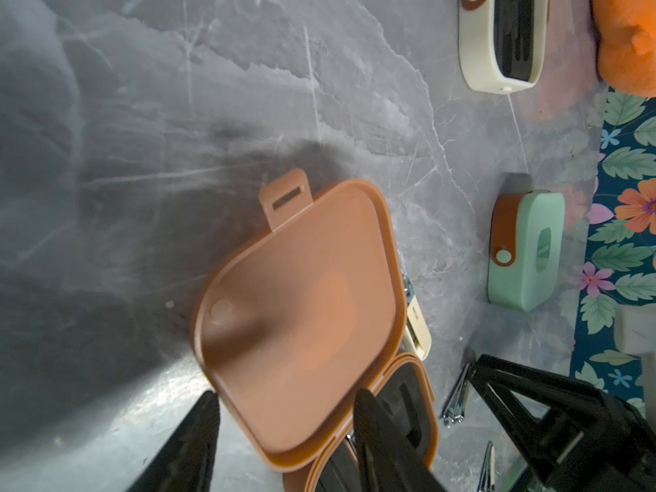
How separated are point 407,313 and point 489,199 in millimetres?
158

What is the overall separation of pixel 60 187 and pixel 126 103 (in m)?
0.033

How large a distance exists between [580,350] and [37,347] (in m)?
0.833

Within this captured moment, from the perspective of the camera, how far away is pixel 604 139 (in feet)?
1.940

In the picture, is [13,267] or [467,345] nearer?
[13,267]

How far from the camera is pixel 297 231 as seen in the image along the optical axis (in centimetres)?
10.8

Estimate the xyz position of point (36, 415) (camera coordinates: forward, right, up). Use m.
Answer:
(0.075, -0.092, -0.051)

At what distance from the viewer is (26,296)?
0.071m

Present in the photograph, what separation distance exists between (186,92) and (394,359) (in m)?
0.164

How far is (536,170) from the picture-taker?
35.1 centimetres

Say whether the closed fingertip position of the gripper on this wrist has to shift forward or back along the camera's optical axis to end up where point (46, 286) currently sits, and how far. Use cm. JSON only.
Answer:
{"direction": "back", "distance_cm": 2.0}

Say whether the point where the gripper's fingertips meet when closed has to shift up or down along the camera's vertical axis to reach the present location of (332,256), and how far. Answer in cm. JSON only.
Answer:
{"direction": "up", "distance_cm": 4.7}

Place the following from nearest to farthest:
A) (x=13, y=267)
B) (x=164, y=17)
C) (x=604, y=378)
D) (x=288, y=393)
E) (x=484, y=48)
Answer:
(x=13, y=267) → (x=164, y=17) → (x=288, y=393) → (x=484, y=48) → (x=604, y=378)

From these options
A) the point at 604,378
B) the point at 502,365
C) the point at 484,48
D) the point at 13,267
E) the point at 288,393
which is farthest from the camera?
the point at 604,378

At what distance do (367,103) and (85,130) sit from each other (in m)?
0.133

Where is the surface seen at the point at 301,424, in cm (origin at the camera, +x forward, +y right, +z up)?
(12.8, -1.3, -7.9)

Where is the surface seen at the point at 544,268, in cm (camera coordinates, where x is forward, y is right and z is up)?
(30.9, 21.5, -2.1)

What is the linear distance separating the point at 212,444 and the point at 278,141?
0.111 meters

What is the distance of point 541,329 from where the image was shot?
44.1 centimetres

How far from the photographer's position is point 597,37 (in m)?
0.452

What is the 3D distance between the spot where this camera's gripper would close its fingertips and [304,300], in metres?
0.038

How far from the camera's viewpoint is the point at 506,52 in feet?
0.759

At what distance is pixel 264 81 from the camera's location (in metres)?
0.116

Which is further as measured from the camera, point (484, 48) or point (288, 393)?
point (484, 48)

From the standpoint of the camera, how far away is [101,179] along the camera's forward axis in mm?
81

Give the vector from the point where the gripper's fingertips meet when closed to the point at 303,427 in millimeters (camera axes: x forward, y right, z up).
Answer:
(35, 1, -30)

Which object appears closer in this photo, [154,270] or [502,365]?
[154,270]
